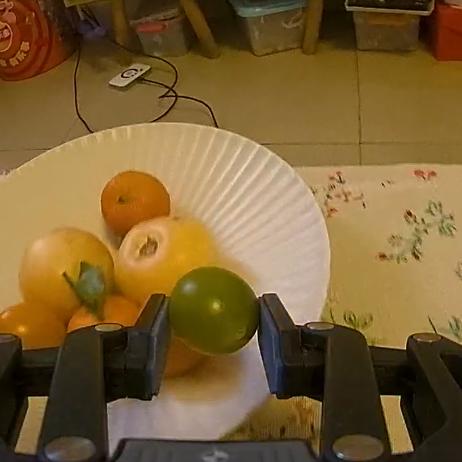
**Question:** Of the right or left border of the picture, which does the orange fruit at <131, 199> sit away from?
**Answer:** right

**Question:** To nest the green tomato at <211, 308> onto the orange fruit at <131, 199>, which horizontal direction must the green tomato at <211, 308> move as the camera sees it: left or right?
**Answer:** left

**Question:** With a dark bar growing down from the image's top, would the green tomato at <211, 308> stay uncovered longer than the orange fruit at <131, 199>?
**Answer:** yes

